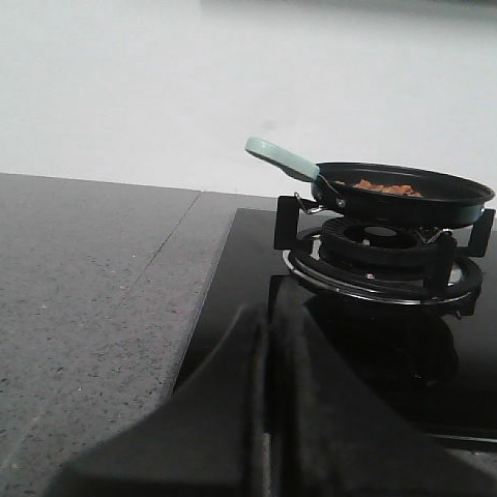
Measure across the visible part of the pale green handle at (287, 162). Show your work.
True span ≈ 6.0 cm
Edges: (245, 143), (316, 176)
Span in the image = √((316 − 245)² + (176 − 143)²) = 78 px
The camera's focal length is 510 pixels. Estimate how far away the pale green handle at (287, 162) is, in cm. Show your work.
Depth = focal length × true span ÷ span in the image = 510 × 6.0 ÷ 78 = 39.2 cm
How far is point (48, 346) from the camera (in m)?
0.309
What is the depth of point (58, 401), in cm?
26.2
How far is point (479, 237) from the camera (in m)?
0.502
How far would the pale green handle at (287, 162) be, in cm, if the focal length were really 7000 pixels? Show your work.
Depth = focal length × true span ÷ span in the image = 7000 × 6.0 ÷ 78 = 538.5 cm
